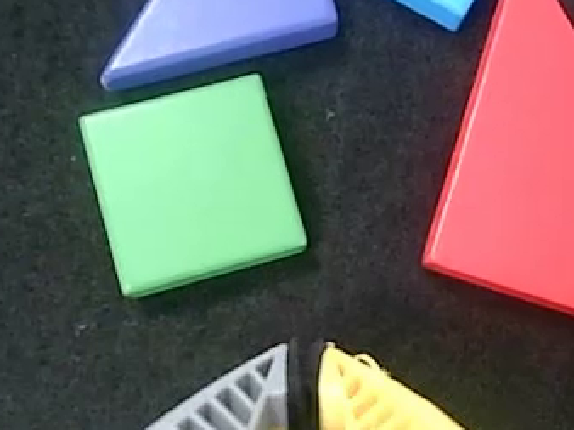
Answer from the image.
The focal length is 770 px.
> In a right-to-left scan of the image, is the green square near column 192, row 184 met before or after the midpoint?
after
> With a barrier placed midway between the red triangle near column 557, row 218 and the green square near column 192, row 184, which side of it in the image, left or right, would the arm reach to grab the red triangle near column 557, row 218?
right
